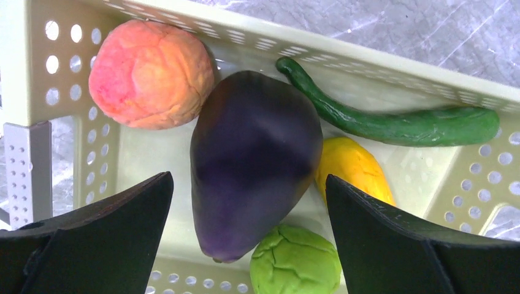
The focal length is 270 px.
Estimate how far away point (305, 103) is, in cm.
14.4
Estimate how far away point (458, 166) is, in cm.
21.3
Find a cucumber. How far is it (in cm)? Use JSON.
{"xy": [398, 123], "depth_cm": 17.9}
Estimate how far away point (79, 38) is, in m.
0.130
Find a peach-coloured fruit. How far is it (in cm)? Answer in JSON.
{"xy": [150, 74], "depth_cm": 12.6}
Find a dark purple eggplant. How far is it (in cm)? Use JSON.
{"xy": [254, 160], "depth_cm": 13.1}
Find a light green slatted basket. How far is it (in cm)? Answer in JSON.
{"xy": [368, 52], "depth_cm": 11.0}
